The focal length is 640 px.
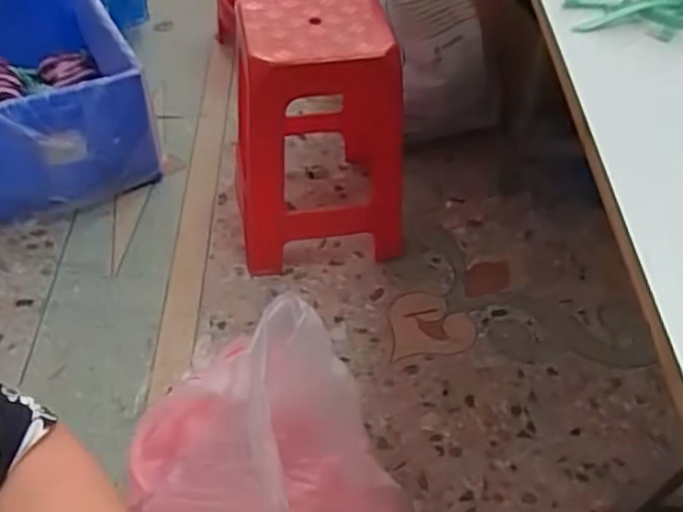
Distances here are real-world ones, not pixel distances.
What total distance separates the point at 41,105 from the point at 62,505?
3.894 feet

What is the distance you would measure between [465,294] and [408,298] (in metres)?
0.12

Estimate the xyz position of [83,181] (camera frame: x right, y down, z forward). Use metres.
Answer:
(-0.566, -0.159, 1.410)

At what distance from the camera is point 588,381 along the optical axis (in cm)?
123.7

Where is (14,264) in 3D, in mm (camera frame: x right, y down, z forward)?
(-703, 22, 1359)

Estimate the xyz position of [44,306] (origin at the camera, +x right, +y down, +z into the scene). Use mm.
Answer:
(-609, 105, 1289)

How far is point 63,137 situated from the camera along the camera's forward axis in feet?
4.25

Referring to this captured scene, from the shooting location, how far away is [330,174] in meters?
1.65

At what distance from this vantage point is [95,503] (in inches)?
12.63

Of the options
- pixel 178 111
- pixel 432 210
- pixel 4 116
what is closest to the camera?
pixel 4 116

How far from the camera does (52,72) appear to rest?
65.58 inches

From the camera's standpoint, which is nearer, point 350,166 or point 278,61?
point 278,61

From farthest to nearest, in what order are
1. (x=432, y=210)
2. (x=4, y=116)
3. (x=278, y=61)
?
(x=432, y=210) > (x=4, y=116) > (x=278, y=61)

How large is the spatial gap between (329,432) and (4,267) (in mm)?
893

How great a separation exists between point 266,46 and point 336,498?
0.76m

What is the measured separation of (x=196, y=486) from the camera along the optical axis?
85.4 centimetres

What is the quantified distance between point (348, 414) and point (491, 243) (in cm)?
75.6

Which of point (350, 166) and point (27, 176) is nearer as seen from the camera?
point (27, 176)

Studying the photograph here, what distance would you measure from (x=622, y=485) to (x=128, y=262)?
1079 millimetres

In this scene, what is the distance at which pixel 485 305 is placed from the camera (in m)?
1.36

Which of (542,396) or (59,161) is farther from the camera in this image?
(59,161)

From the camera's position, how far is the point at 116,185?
1.43 meters

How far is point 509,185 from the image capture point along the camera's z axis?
1631mm
